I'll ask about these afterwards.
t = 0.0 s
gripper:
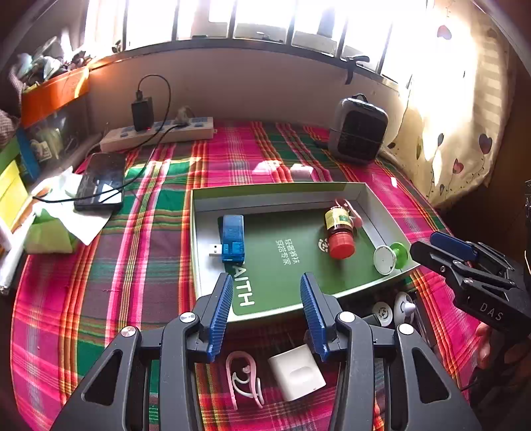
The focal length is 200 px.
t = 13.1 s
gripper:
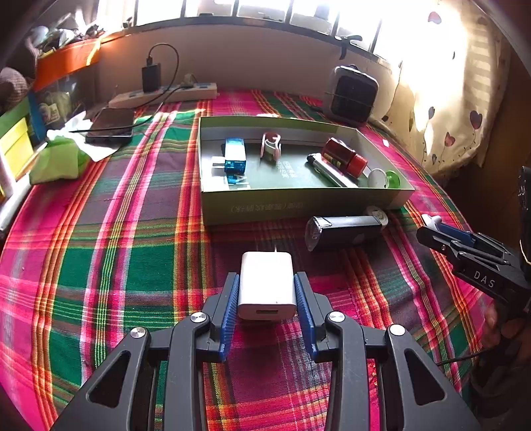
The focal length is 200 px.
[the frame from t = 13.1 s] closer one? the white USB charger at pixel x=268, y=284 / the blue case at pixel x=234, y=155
The white USB charger.
